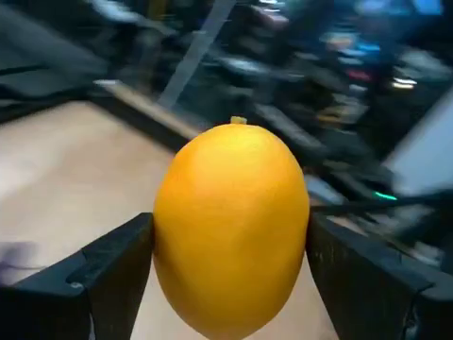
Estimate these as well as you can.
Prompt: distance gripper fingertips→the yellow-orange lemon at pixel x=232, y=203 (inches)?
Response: That's about 1.0 in.

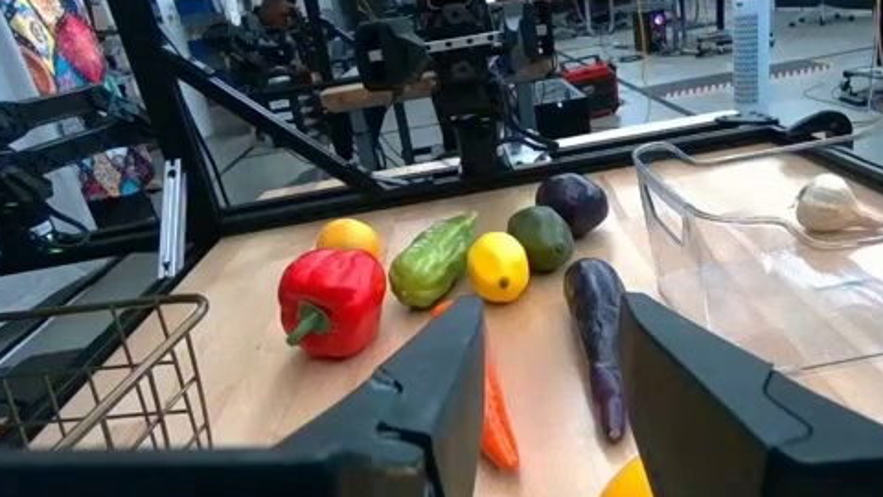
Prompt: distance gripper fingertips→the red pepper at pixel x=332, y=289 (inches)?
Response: That's about 13.0 in.

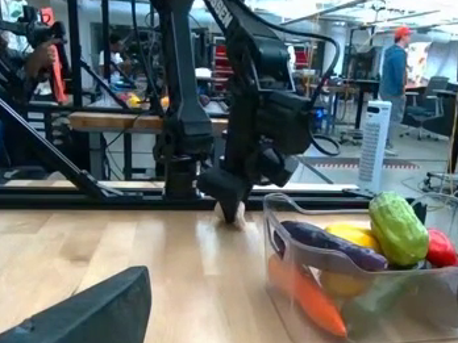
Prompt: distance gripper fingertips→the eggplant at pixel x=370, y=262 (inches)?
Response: That's about 10.8 in.

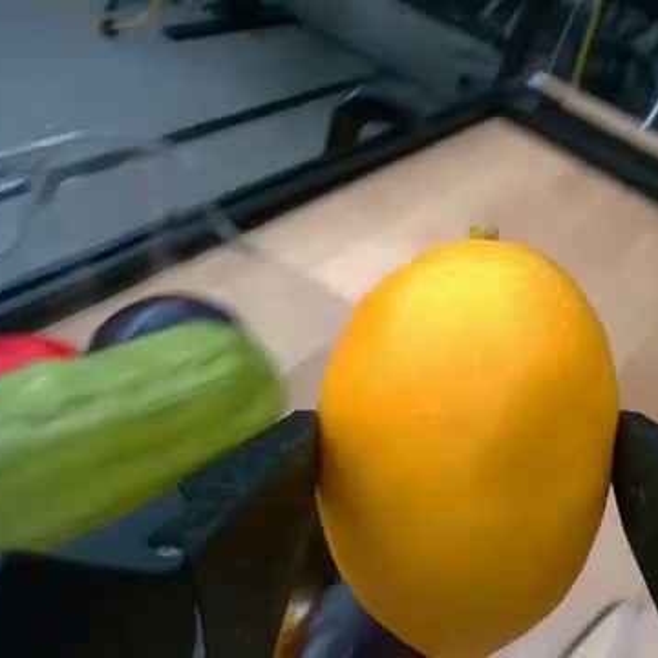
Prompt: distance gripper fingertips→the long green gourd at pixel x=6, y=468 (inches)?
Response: That's about 4.0 in.

